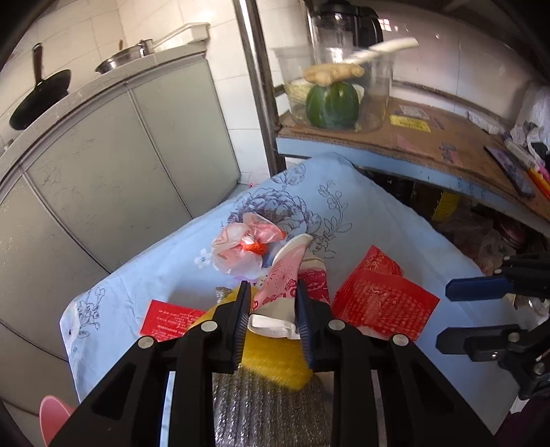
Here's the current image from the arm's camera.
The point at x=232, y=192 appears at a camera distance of 105.8 cm.
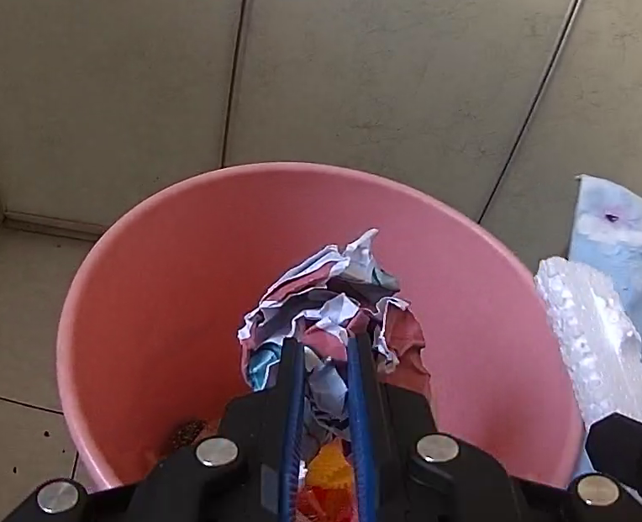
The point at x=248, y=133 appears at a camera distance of 65.9 cm.
